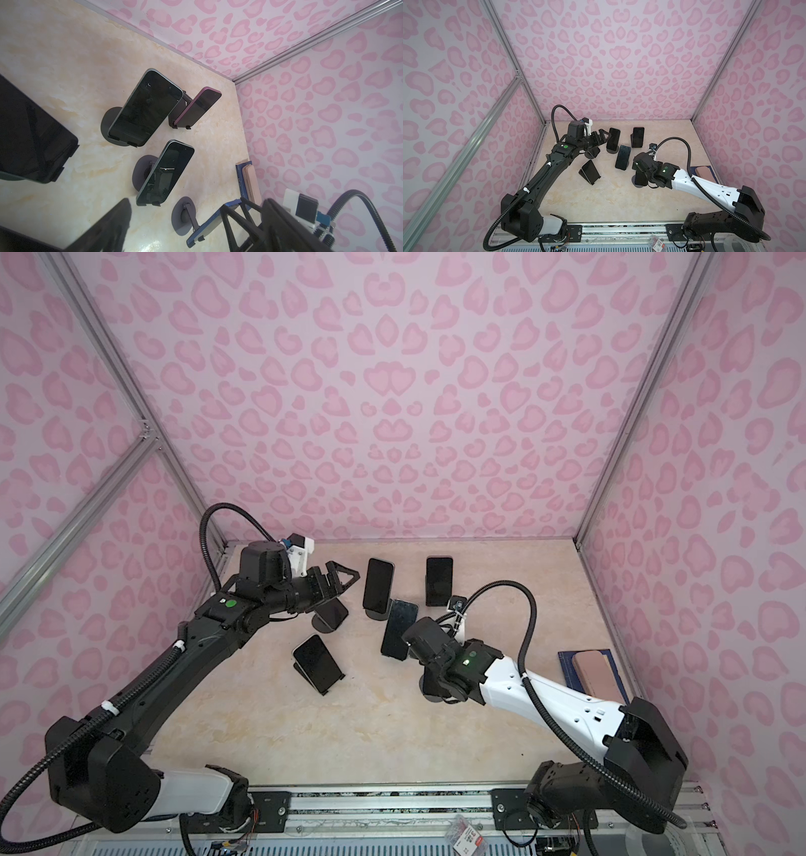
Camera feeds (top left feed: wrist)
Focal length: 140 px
Tell me the sideways distance I'd have to cover to line up with the round-based phone stand seen at 182,216. Answer in a sentence.
With respect to the gripper tips, the lateral displacement of the round-based phone stand seen at 182,216 is 3.2 cm to the left.

Report the distance the round-based phone stand seen at 182,216 lies ahead of the fingertips along the gripper's heading. Answer in a sentence.
Along the gripper's pointing direction, the round-based phone stand seen at 182,216 lies ahead of the fingertips by 17.5 cm.

Gripper-frame vertical error to the round-based phone stand seen at 182,216? Answer in a sentence.
In the gripper frame, the vertical correction needed to align with the round-based phone stand seen at 182,216 is 28.2 cm down.

